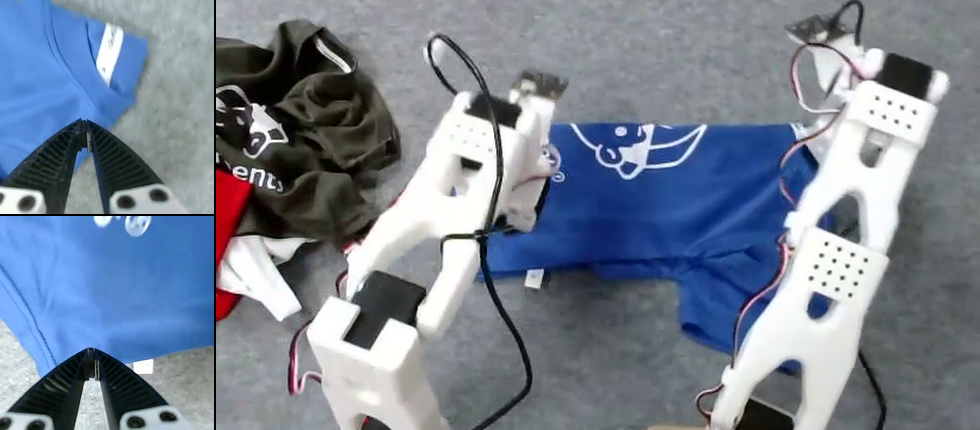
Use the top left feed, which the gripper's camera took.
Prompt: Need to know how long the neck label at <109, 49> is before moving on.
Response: 3.5 cm.

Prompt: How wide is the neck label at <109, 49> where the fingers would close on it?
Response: 1.4 cm.

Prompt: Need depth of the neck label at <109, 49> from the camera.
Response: 13.5 cm.

